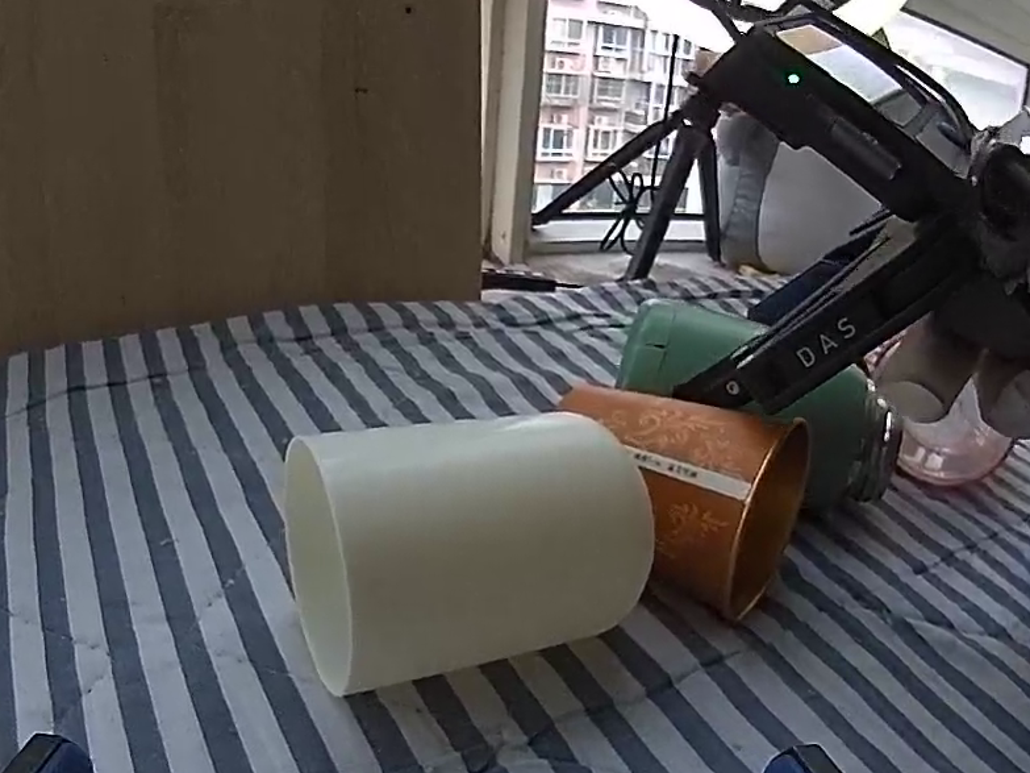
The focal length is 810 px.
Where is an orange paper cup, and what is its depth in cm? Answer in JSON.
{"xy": [721, 469], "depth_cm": 24.4}
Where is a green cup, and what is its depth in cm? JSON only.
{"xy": [676, 339], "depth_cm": 31.9}
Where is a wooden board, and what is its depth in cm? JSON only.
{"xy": [33, 48], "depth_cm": 37.8}
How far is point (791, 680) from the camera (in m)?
0.245
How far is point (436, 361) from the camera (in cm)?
43.7
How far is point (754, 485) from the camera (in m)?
0.234
